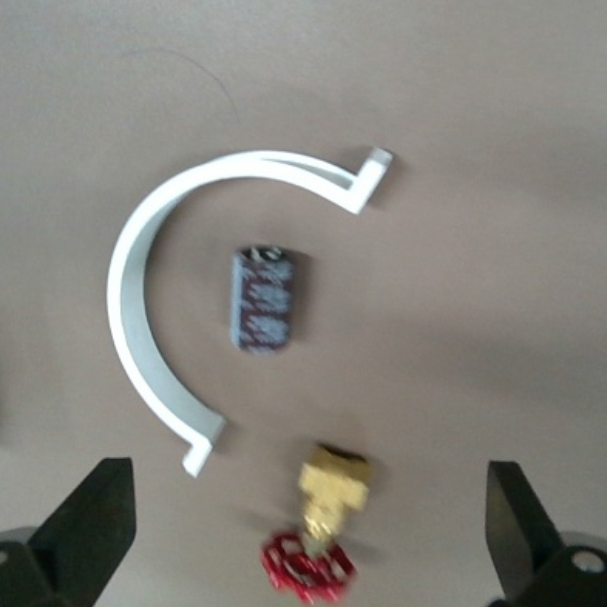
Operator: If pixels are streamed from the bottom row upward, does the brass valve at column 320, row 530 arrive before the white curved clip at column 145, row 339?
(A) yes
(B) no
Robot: A
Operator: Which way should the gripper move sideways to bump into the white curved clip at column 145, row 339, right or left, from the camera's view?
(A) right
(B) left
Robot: B
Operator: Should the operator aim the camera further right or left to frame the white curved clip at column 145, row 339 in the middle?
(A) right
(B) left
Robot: B
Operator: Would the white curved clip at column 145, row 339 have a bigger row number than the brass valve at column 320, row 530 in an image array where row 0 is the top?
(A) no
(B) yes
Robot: A
